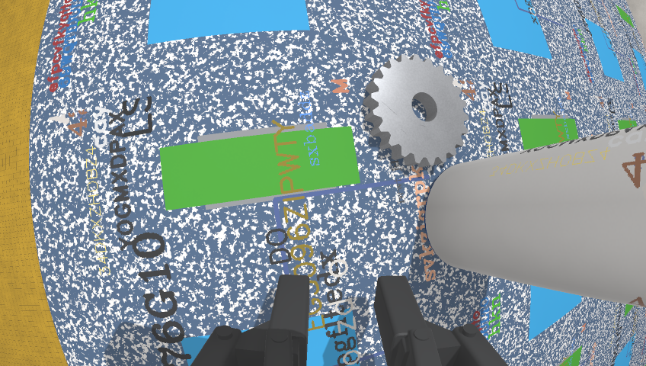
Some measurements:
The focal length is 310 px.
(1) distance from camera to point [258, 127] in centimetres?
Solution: 12.5 centimetres
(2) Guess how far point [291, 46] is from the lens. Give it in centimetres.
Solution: 13.2 centimetres
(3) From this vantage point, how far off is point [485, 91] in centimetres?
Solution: 16.0 centimetres
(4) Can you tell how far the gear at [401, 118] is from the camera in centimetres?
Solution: 13.2 centimetres
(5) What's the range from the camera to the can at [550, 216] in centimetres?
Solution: 7.1 centimetres
